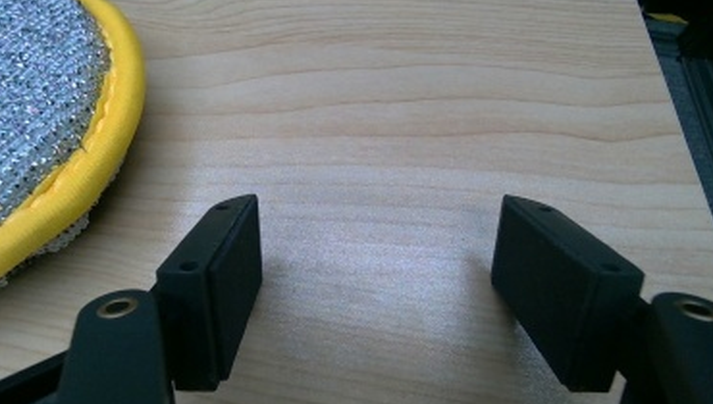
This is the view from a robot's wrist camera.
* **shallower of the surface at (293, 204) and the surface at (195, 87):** the surface at (293, 204)
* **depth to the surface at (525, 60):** 0.152 meters
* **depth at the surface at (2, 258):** 0.087 meters
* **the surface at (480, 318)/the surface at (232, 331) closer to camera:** the surface at (232, 331)
